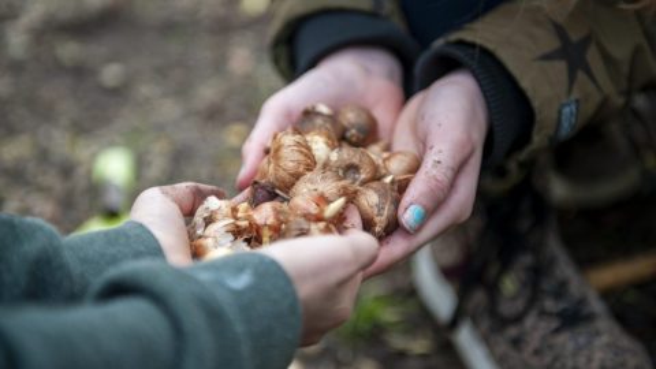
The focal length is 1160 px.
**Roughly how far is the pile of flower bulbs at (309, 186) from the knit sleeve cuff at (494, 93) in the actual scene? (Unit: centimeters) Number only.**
14.6

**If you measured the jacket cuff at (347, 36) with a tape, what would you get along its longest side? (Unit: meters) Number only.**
0.095

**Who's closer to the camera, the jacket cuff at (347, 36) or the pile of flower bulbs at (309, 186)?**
pile of flower bulbs

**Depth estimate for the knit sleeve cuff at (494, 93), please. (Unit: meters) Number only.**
0.768

